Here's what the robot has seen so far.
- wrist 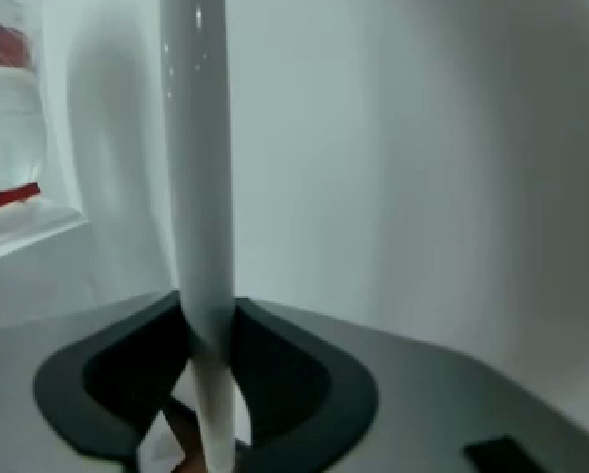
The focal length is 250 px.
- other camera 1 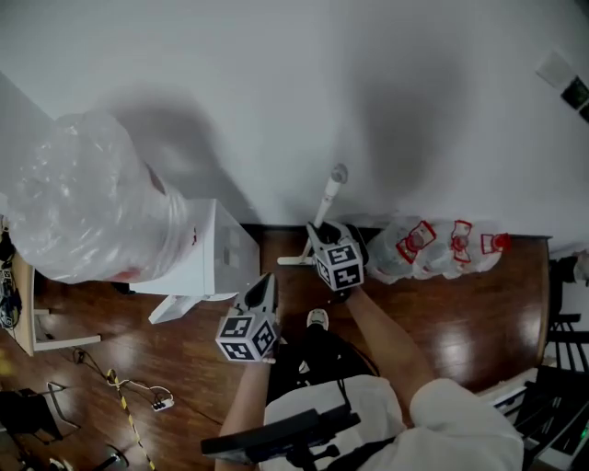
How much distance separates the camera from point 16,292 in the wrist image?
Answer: Approximately 19.1 cm.
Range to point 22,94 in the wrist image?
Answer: Approximately 15.8 cm.
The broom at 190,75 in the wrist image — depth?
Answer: Approximately 6.0 cm.
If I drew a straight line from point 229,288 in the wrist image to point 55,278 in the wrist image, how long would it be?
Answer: Approximately 32.0 cm.
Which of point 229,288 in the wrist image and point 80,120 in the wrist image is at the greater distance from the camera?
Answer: Point 80,120 in the wrist image.
